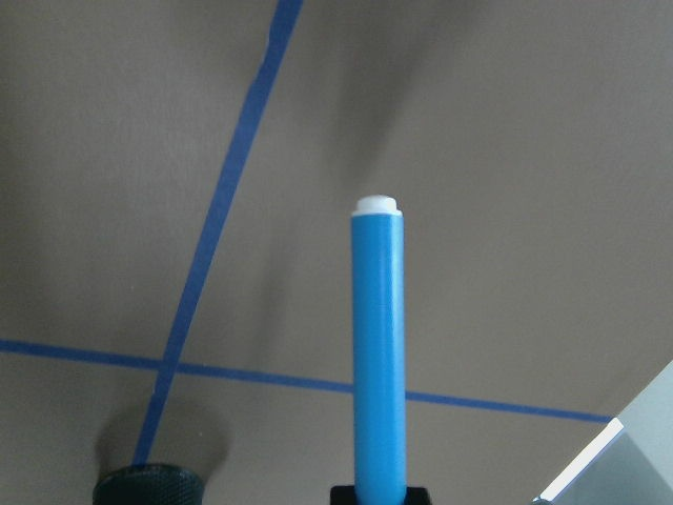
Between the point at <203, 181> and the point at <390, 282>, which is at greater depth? The point at <203, 181>.
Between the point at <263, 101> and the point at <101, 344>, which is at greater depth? The point at <101, 344>.
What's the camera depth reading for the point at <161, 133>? Approximately 9.1 in.
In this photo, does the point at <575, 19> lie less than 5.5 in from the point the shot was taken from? No.
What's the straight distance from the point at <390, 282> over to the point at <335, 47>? Approximately 5.7 in.
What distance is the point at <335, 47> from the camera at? Approximately 8.8 in.
